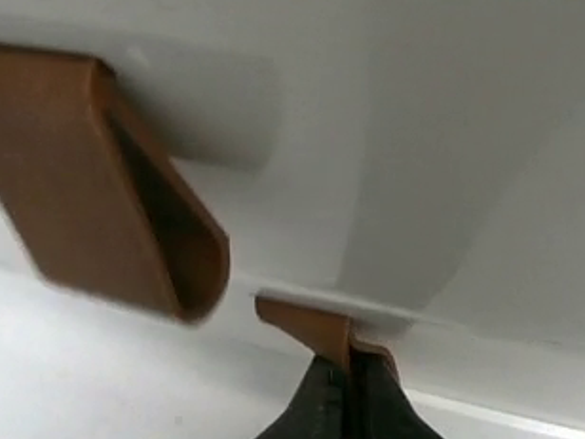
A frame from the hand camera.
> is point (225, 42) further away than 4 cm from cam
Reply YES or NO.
YES.
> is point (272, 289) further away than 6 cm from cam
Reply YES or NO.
YES.
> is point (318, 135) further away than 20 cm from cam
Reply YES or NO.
NO.
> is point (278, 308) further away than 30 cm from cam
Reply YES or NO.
NO.
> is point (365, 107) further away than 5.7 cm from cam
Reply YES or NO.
YES.
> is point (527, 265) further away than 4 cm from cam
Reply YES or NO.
YES.
